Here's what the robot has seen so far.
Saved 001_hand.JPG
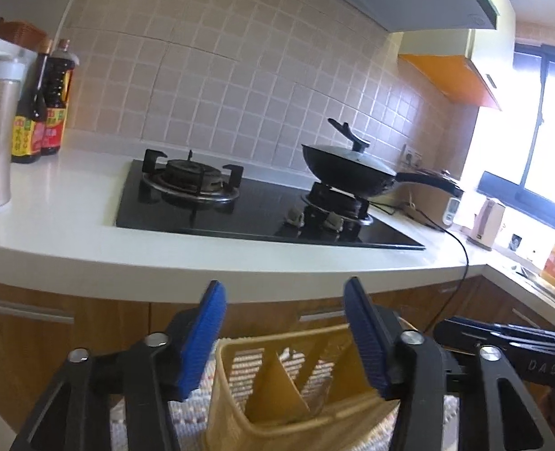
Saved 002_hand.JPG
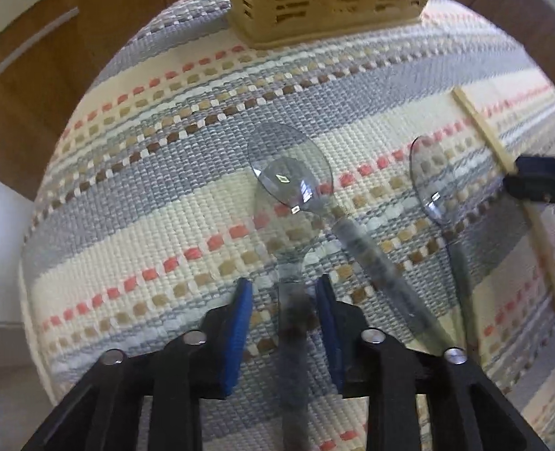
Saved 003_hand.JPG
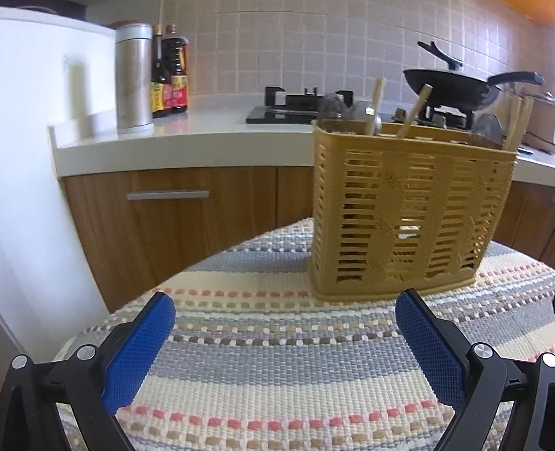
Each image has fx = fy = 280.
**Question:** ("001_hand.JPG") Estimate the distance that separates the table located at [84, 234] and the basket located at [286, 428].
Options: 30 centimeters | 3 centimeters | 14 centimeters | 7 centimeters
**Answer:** 30 centimeters

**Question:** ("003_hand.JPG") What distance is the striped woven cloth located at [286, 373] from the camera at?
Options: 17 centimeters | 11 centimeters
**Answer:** 17 centimeters

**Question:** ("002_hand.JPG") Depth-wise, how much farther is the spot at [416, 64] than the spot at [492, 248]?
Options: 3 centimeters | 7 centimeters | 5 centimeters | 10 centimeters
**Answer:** 3 centimeters

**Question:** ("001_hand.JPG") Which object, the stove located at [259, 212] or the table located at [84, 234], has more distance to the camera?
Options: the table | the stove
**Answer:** the stove

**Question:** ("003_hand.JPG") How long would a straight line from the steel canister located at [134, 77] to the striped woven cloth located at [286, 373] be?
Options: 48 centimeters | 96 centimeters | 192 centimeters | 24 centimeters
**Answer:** 48 centimeters

